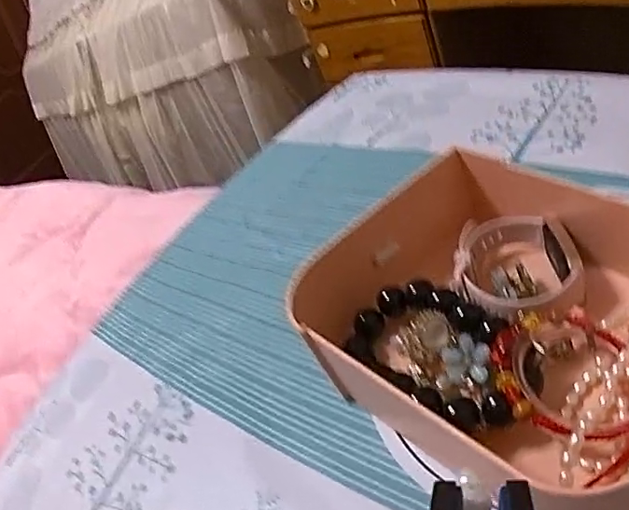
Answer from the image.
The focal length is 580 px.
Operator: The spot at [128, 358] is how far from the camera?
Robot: 37 cm
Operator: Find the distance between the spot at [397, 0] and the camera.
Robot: 107 cm
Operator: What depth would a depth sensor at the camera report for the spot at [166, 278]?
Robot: 42 cm
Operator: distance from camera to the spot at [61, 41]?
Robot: 189 cm
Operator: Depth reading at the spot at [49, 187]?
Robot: 123 cm
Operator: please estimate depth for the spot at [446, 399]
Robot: 21 cm
